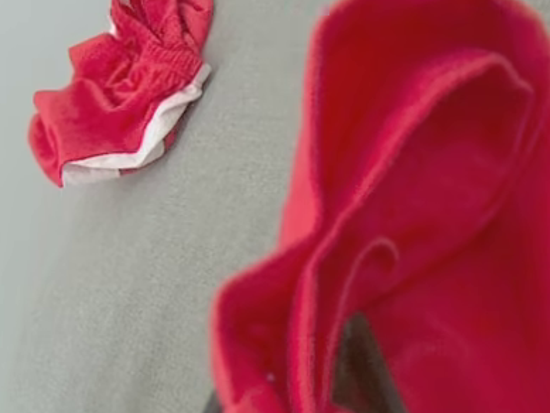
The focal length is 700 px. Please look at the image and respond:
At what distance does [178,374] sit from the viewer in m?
0.359

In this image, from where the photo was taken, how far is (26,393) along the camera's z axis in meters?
0.556

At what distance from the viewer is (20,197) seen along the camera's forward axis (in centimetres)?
103.9

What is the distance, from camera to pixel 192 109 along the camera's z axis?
0.498 meters

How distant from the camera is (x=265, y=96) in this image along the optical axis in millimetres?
431

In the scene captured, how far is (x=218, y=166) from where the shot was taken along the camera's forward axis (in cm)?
43.3

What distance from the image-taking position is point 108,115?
48.7 centimetres

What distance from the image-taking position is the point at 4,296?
3.435 ft

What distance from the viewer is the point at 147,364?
0.398 m
